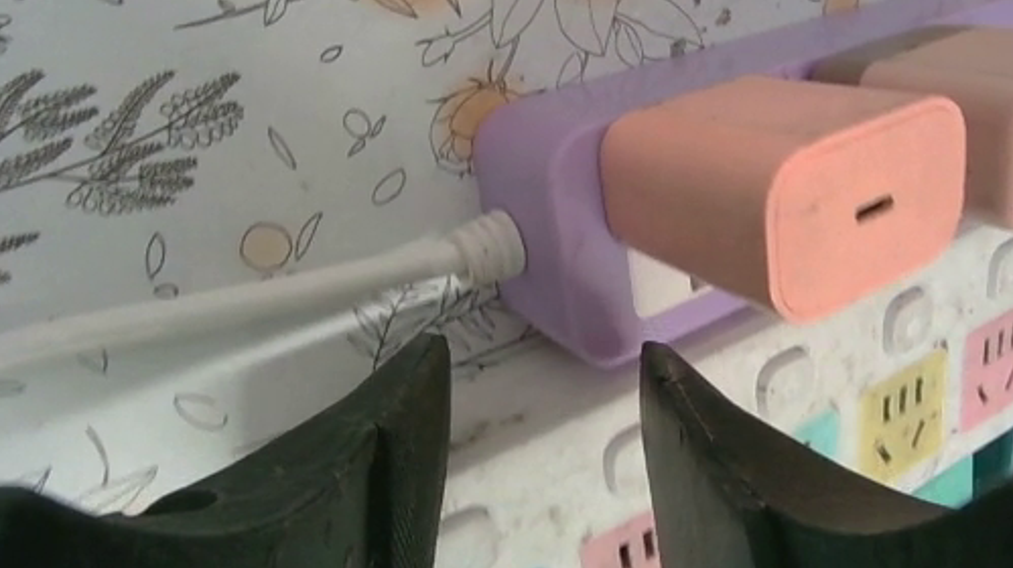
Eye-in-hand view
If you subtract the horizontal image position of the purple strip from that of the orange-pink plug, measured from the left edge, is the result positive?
yes
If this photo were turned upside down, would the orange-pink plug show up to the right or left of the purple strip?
left
